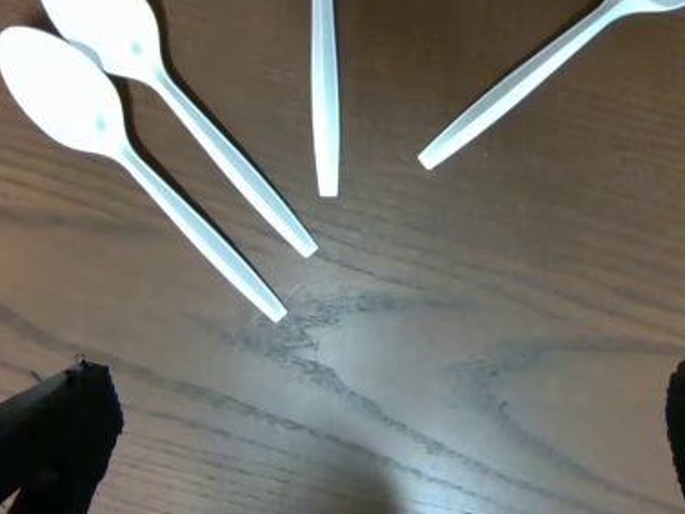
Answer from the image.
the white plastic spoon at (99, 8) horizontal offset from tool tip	120mm to the left.
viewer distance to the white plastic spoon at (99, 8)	247mm.
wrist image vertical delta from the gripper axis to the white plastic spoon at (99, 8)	32mm up.
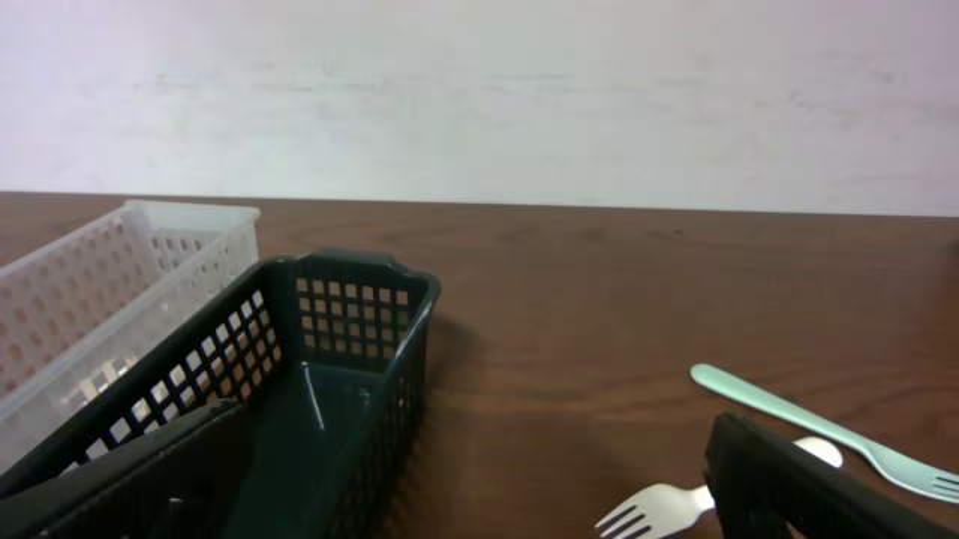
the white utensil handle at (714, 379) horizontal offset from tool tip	168mm to the right.
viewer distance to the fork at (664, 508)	263mm.
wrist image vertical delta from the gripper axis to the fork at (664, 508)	158mm down.
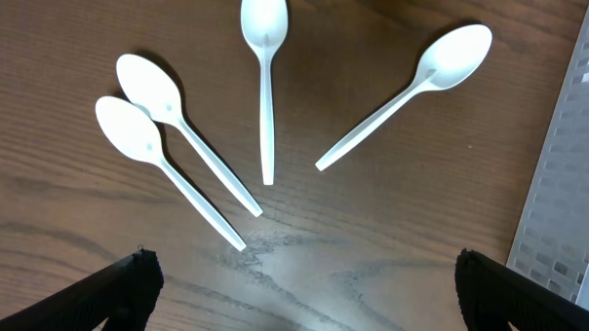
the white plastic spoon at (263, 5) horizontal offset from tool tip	31mm to the left.
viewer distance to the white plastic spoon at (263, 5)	248mm.
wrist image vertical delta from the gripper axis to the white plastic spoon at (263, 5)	70mm up.
